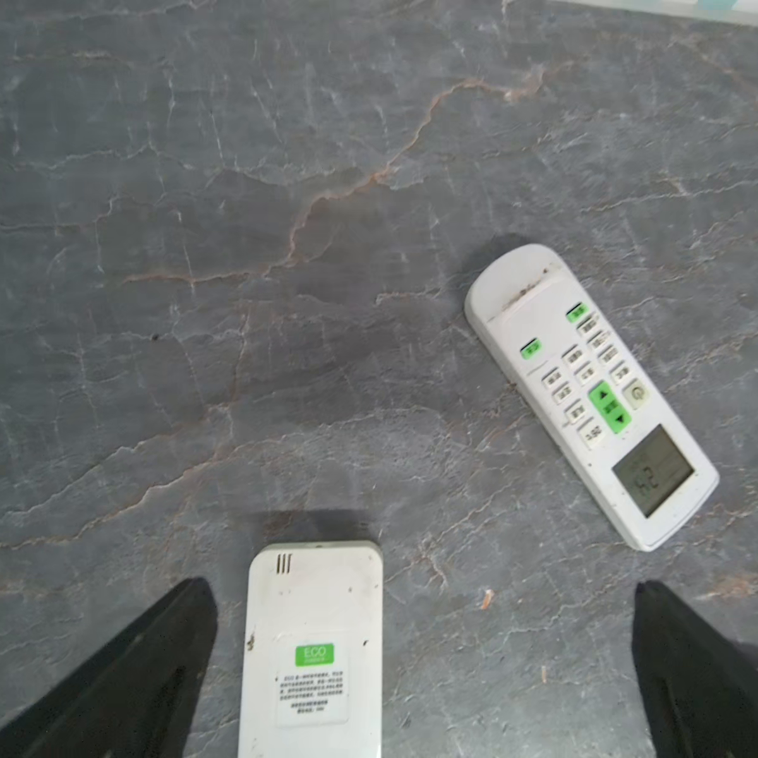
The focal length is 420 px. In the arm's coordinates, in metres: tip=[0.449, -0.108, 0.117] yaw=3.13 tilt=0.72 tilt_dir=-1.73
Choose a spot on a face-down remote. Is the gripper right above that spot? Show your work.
Face-down remote: pixel (312, 649)
Going straight down, the gripper lands at: (384, 543)
Offset right in the picture ~ -0.029 m
Offset up in the picture ~ -0.034 m
Picture right, in the arm's axes = (cos(yaw), sin(yaw)) = (cos(3.13), sin(3.13)) = (-1.000, 0.012)
Picture up, in the arm's axes = (-sin(yaw), cos(yaw)) = (-0.012, -1.000)
Move = offset right * picture right + offset up * picture up = -0.029 * (-1.000, 0.012) + (-0.034) * (-0.012, -1.000) = (0.029, 0.034) m
New position = tip + move = (0.449, -0.108) + (0.029, 0.034) = (0.478, -0.074) m
Length of the move = sqrt(0.029**2 + 0.034**2) = 0.045 m
Lined up (within 0.02 m)? 0.045 >= 0.02, so no
